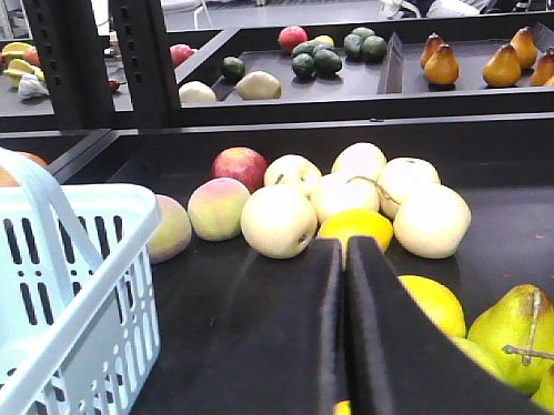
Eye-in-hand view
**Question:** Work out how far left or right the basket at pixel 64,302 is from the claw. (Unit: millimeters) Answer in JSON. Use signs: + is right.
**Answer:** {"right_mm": -160}

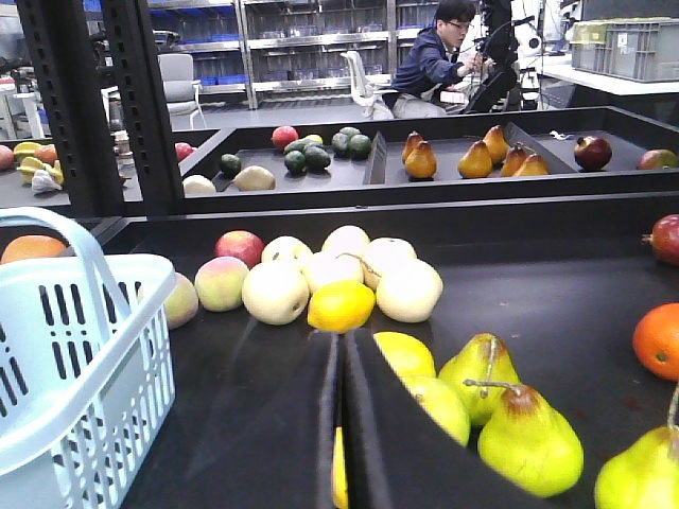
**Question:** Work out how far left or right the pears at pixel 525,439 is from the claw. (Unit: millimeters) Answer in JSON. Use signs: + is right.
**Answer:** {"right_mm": 140}

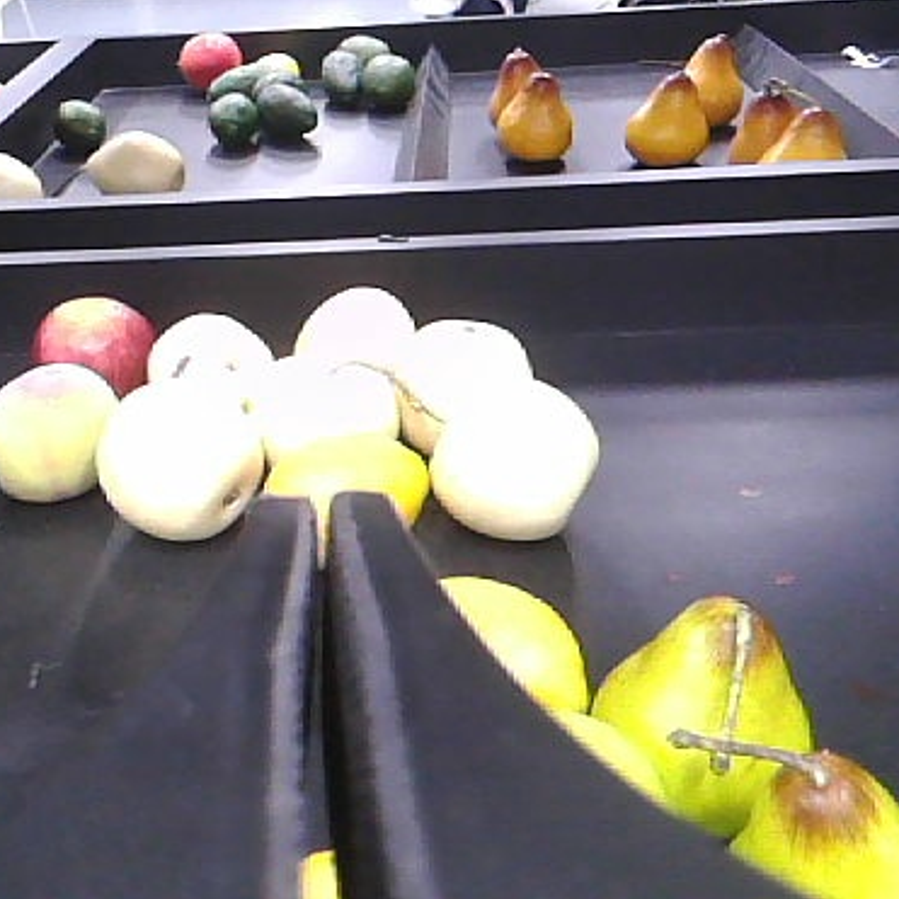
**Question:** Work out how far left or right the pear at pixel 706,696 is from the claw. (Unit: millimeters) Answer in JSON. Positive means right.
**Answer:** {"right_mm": 133}

